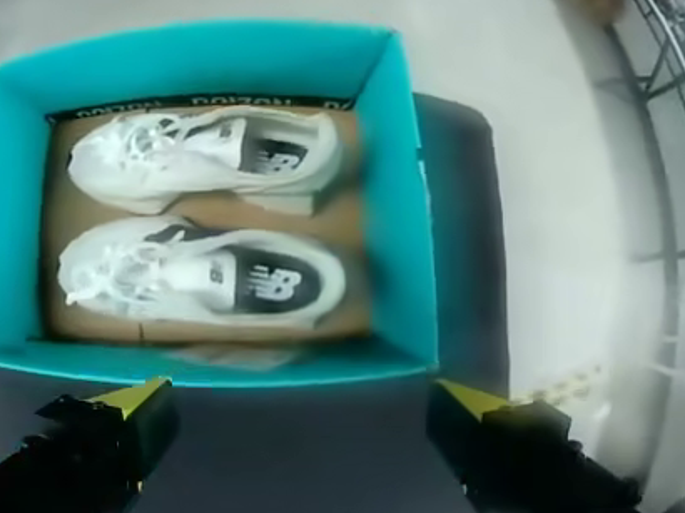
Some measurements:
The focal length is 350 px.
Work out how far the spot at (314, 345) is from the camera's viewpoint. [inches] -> ~14.1 inches
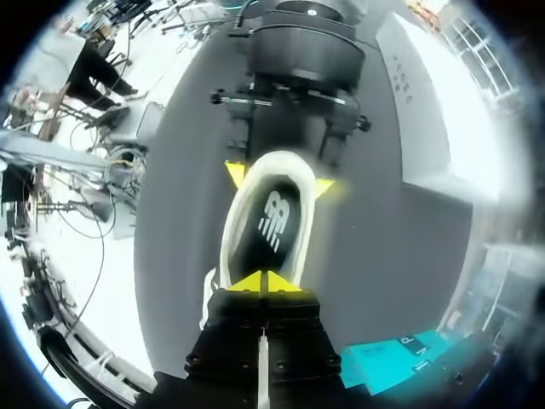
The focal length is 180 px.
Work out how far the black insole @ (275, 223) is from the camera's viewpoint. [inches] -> ~7.4 inches
